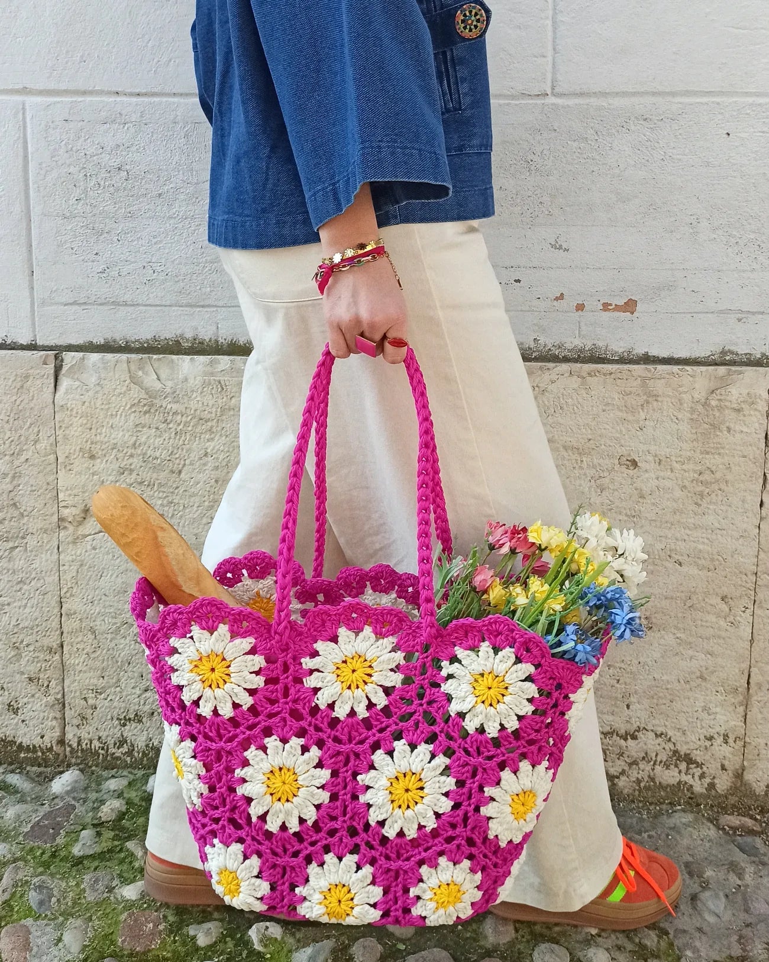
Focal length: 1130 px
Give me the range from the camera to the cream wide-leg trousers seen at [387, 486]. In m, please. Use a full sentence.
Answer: The camera sees the cream wide-leg trousers seen at [387, 486] at a depth of 1.29 m.
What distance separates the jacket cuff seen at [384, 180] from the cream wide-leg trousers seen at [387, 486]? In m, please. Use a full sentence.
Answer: The Euclidean distance from the jacket cuff seen at [384, 180] to the cream wide-leg trousers seen at [387, 486] measures 0.37 m.
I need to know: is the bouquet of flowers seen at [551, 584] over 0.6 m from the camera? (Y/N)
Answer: Y
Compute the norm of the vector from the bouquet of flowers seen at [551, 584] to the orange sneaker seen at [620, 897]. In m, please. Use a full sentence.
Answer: Between the bouquet of flowers seen at [551, 584] and the orange sneaker seen at [620, 897], the distance is 0.52 m.
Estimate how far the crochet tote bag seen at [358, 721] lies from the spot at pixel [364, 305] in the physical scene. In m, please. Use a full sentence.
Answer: The estimated distance from the crochet tote bag seen at [358, 721] to the spot at pixel [364, 305] is 0.41 m.
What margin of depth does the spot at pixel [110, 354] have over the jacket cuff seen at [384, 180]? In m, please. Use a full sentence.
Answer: The extra depth of the spot at pixel [110, 354] over the jacket cuff seen at [384, 180] is 0.64 m.
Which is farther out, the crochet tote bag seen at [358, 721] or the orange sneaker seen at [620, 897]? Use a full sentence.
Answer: Of the crochet tote bag seen at [358, 721] and the orange sneaker seen at [620, 897], the one with the larger depth is the orange sneaker.
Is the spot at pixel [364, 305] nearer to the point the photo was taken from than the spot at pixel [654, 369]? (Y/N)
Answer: Y
